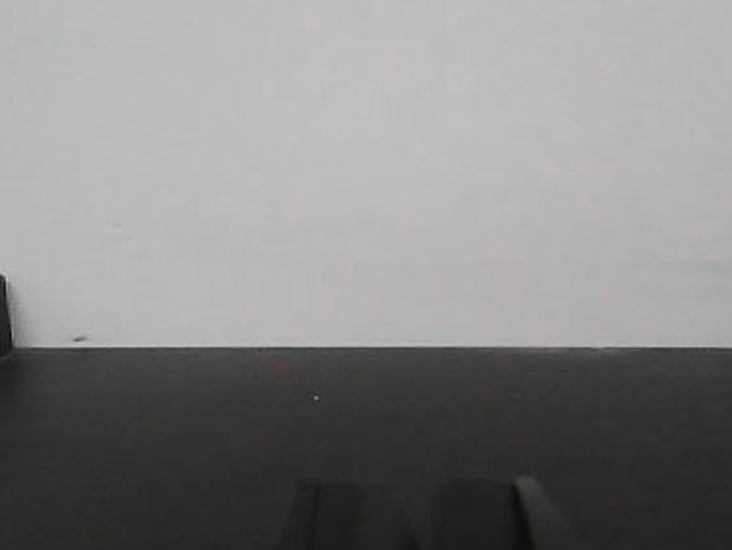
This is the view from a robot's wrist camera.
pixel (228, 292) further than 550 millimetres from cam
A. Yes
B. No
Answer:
A. Yes
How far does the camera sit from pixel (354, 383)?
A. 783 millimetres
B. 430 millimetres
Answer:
A. 783 millimetres
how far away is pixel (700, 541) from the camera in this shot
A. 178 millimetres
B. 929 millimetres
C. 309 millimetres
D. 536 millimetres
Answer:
D. 536 millimetres
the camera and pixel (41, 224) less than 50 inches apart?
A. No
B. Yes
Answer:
B. Yes
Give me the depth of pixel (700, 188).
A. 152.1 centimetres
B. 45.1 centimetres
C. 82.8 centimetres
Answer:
C. 82.8 centimetres
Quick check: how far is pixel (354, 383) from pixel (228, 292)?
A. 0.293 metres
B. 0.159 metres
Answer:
B. 0.159 metres
